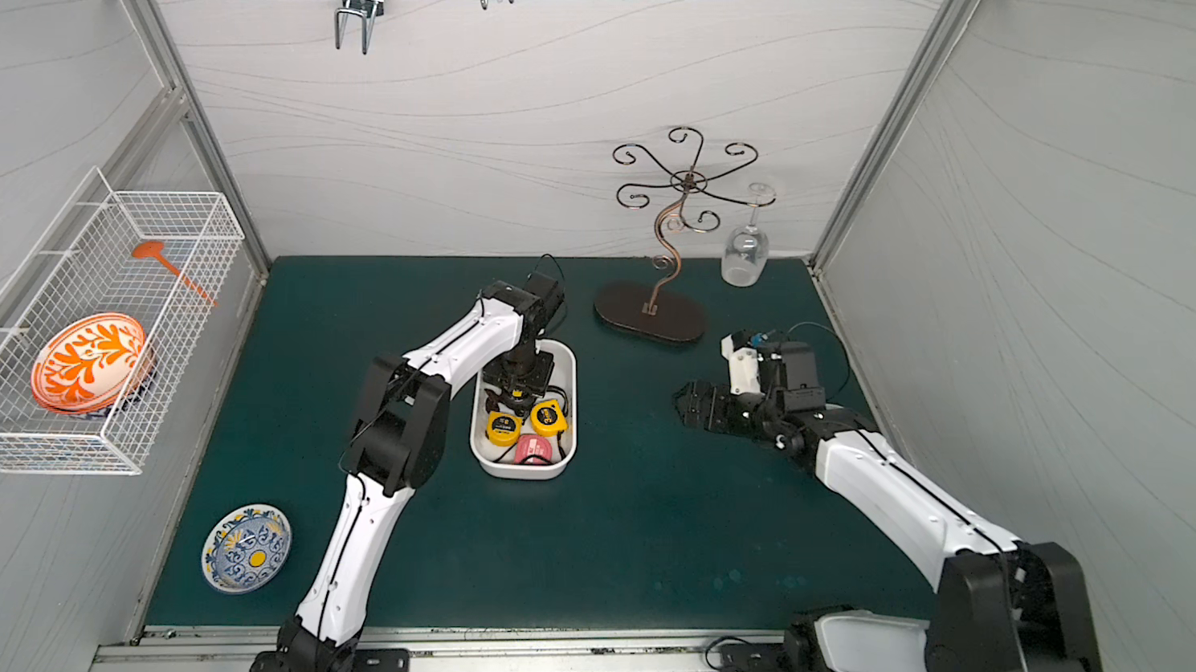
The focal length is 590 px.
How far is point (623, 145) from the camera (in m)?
0.95
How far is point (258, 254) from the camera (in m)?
1.21
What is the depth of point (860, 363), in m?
1.14
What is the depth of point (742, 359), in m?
0.82
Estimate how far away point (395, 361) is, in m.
0.62
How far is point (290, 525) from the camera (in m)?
0.82
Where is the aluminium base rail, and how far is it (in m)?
(765, 665), 0.763 m
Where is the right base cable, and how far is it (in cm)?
(712, 642), 76.3 cm
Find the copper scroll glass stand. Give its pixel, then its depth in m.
(629, 307), 1.136 m
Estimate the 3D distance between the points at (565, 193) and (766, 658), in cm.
82.4
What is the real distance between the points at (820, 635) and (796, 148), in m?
0.81
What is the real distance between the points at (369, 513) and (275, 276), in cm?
74.8
